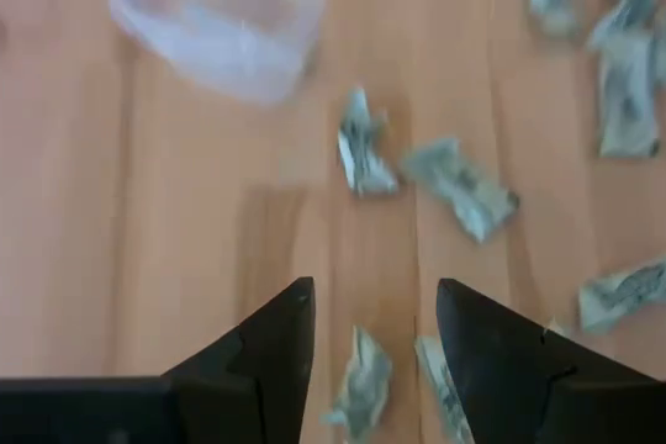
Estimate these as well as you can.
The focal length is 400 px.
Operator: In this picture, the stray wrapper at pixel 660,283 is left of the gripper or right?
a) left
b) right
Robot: b
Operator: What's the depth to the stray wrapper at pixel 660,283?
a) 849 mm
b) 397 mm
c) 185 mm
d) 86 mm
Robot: c
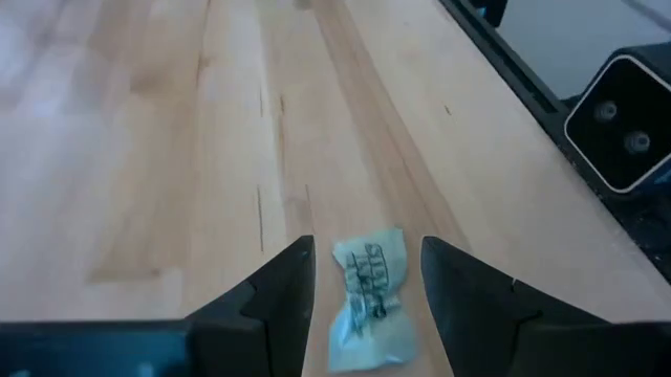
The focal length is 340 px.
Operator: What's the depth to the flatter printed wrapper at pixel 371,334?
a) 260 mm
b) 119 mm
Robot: b
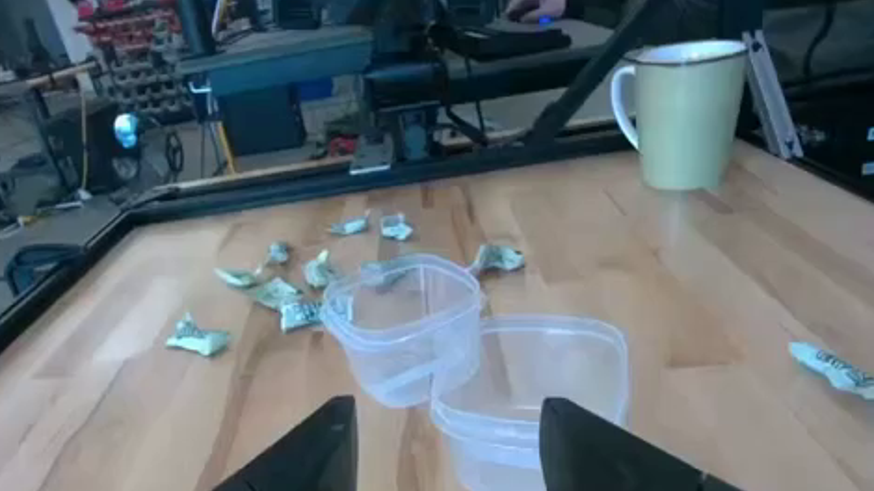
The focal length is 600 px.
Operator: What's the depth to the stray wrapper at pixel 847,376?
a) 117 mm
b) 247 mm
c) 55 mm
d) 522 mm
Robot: b
